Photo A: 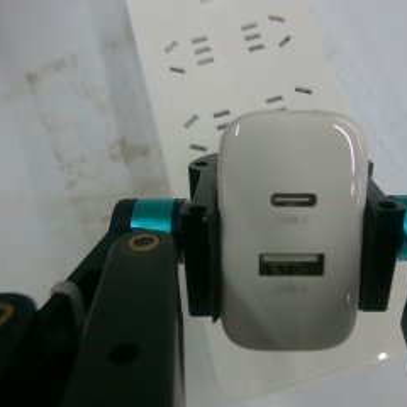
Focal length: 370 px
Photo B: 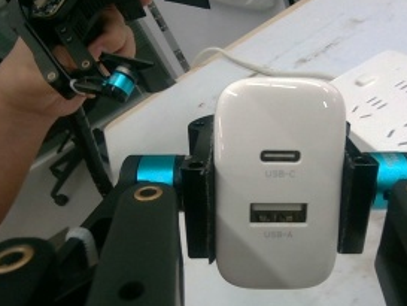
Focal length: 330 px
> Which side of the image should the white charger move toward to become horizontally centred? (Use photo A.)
Left.
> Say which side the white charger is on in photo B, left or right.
Right.
